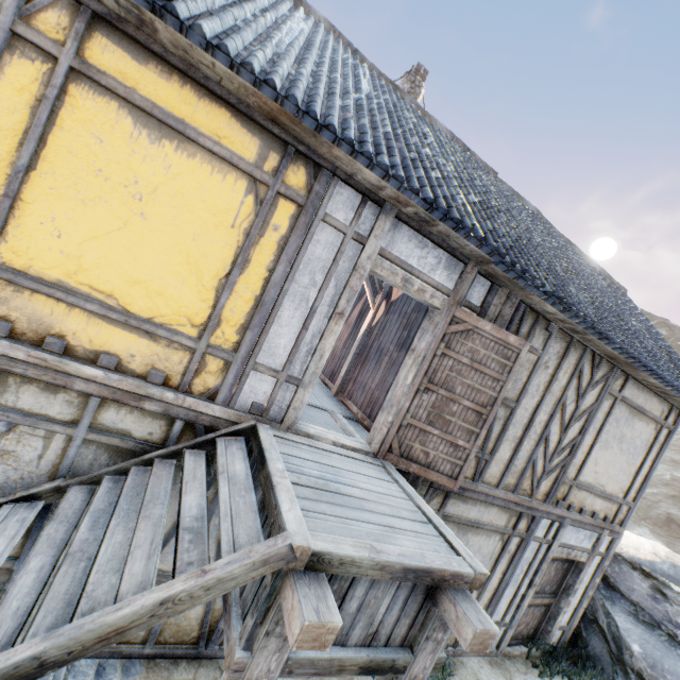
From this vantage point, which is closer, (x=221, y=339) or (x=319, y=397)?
(x=221, y=339)

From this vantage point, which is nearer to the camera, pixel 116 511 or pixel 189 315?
pixel 116 511

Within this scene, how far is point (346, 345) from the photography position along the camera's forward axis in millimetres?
8008

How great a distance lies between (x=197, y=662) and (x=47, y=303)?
14.6 feet

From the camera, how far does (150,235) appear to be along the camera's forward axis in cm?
312

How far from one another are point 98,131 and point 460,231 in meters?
3.42

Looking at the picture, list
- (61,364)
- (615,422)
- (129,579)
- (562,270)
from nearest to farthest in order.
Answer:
1. (129,579)
2. (61,364)
3. (562,270)
4. (615,422)

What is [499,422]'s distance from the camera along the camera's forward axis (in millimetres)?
5219

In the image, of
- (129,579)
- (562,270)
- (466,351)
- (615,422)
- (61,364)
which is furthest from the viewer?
(615,422)

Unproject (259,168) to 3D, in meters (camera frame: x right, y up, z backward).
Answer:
(-0.78, 1.67, -3.32)

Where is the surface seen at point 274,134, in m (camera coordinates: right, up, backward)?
(-0.63, 1.97, -3.26)

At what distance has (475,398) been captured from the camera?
4.47 m

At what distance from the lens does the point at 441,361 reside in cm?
436

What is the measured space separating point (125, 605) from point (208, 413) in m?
1.85

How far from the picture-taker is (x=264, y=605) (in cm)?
216

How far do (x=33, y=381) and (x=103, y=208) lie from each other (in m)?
1.65

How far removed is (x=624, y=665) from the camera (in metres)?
6.89

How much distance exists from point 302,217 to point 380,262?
3.40ft

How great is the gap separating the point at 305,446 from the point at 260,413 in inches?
24.3

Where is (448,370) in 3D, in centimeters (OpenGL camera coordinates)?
(141, -39, -439)

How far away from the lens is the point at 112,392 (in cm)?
320

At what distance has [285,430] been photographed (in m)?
3.92

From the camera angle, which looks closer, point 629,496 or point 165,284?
point 165,284
